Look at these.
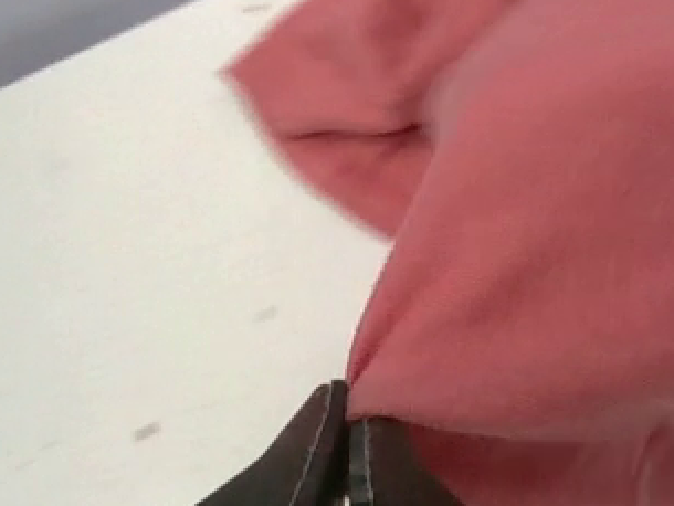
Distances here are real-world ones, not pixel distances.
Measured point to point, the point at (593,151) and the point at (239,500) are 0.092 m apart.
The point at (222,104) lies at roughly 0.421 m from the camera.
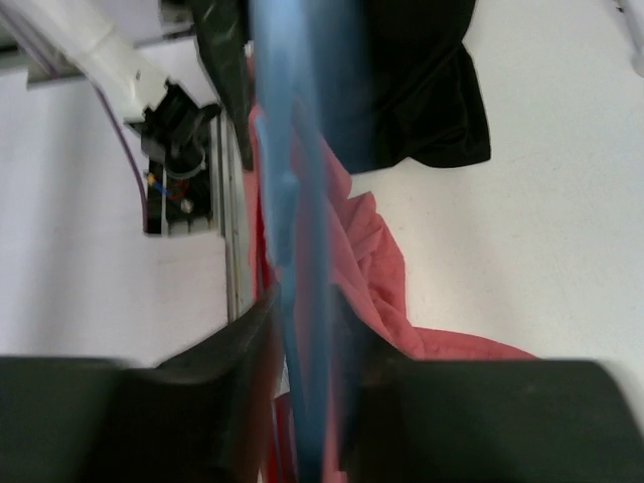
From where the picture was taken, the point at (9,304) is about 0.557 m away.
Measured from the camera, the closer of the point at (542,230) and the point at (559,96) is the point at (542,230).
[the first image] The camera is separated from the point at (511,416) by 0.140 m.
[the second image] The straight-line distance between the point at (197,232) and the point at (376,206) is 0.262 m.
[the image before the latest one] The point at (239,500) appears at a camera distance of 0.093 m.
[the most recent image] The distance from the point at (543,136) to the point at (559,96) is 0.088 m.
